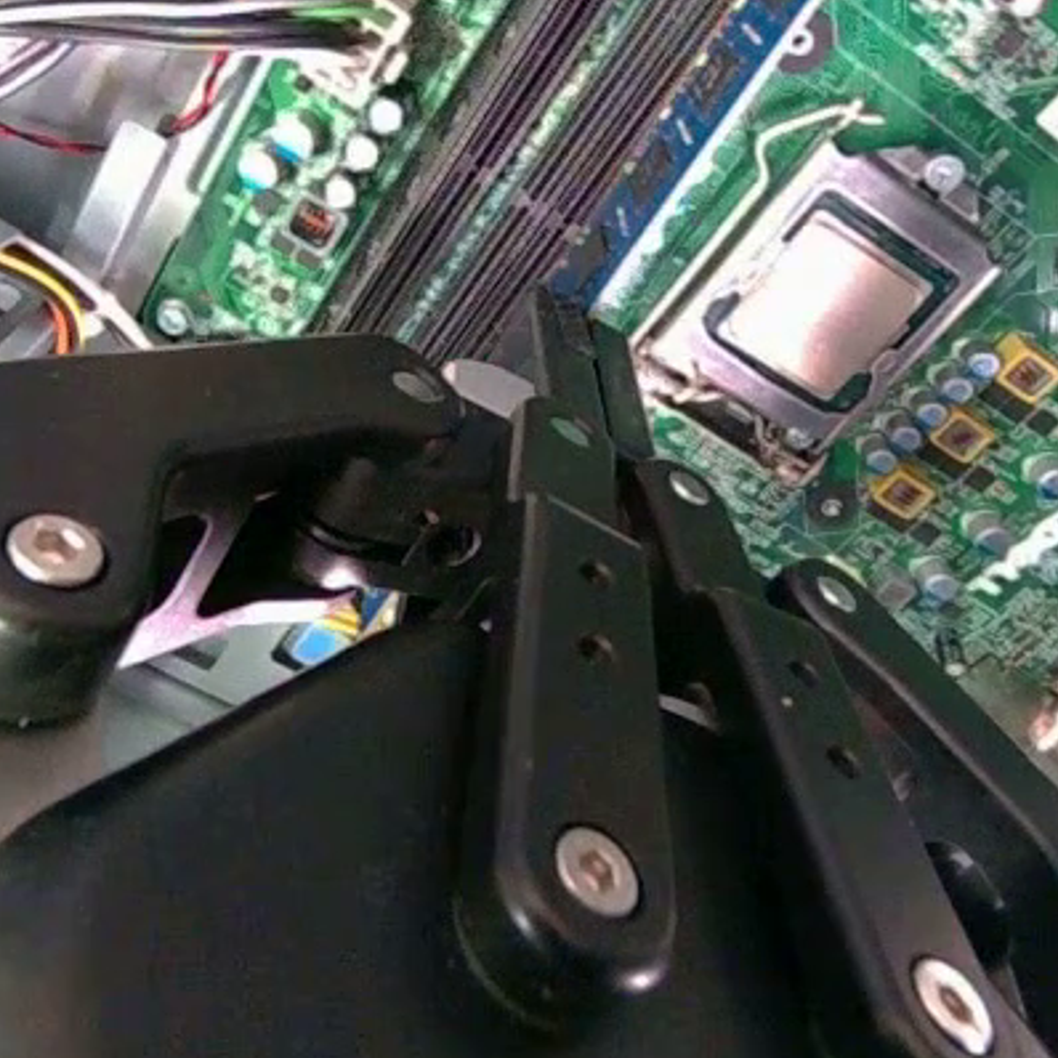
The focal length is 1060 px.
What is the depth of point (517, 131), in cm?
20.3
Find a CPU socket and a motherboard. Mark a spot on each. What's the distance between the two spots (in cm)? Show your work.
CPU socket: pixel (836, 280), depth ≈ 21.1 cm
Motherboard: pixel (918, 118), depth ≈ 19.9 cm
Difference across the image ≈ 3.1 cm
Depth difference = 21.1 - 19.9 = 1.2 cm
Total distance = √(difference across the image² + depth difference²) = √(3.1² + 1.2²) = 3.3 cm
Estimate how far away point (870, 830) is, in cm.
8.0
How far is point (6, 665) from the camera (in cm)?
7.0
